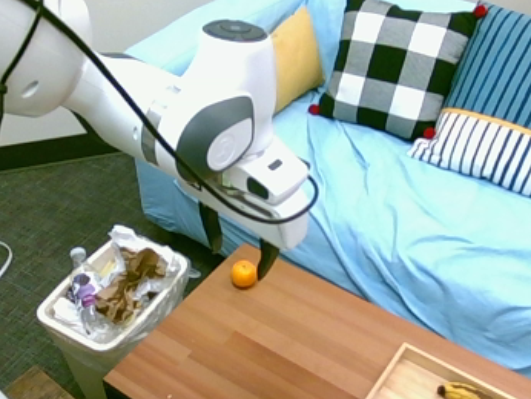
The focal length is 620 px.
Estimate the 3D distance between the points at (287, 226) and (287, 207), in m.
0.02
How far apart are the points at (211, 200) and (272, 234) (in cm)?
10.7
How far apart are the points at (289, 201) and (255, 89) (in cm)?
14.9
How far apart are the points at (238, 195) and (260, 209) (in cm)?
3.6
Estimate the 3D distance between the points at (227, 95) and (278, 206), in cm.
16.2
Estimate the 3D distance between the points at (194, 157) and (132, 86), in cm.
10.9
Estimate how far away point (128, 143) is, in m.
0.67
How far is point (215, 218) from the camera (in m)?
0.89
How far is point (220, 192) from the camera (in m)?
0.82
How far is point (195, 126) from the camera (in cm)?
61.9
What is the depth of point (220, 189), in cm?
82.0
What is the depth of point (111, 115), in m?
0.66
